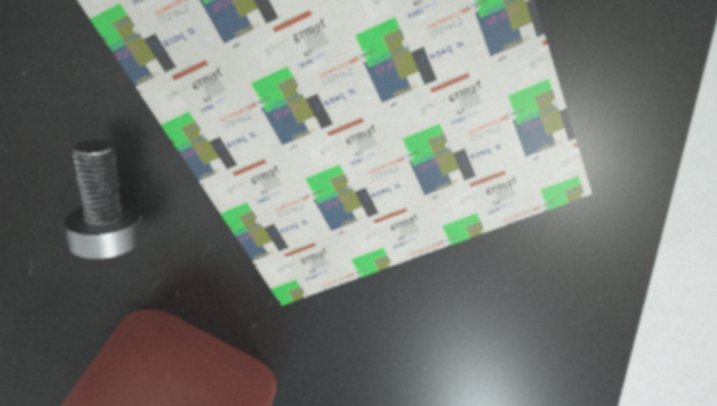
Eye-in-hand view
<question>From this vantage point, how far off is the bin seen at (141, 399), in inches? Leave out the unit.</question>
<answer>11.5</answer>
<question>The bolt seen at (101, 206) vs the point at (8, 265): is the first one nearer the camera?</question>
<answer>yep</answer>
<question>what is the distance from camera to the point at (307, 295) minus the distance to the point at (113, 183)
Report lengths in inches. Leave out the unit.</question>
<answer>2.1</answer>
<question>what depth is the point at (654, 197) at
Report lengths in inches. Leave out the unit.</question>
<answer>11.1</answer>
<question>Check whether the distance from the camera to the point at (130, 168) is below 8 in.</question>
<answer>nope</answer>
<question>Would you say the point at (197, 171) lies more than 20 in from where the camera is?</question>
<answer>nope</answer>
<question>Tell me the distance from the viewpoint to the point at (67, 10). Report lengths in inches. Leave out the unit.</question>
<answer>10.0</answer>
